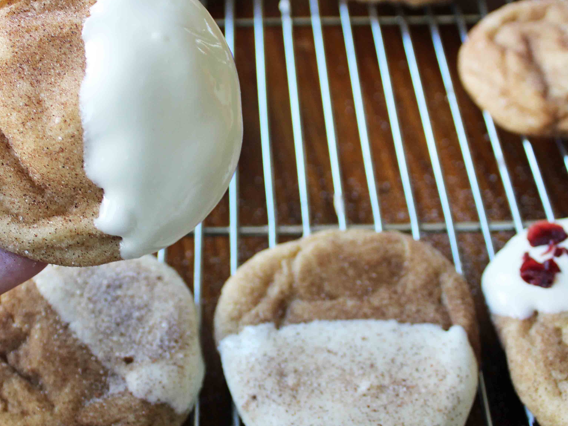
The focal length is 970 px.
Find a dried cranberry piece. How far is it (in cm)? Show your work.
Position in the image: (538, 271)
Edges: (520, 267), (555, 275)
Apparent size = √((555 − 520)² + (275 − 267)²) = 36 px
Real size ≈ 1.2 cm
Depth = focal length × real size / apparent size = 970 × 1.2 / 36 = 32.3 cm
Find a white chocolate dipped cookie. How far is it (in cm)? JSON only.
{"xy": [84, 113], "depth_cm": 23.9}
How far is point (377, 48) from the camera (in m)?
0.42
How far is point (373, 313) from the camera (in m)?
0.31
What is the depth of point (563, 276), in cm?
31.5
